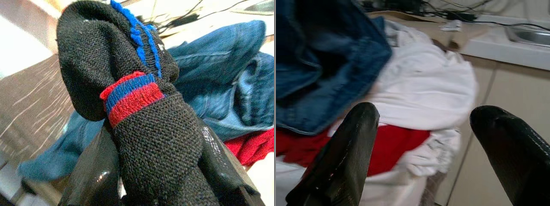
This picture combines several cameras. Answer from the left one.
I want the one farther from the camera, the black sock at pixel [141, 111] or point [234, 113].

point [234, 113]

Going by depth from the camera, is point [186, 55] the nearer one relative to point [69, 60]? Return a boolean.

False

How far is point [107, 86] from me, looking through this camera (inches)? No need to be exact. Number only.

3

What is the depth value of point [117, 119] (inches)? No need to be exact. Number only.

3

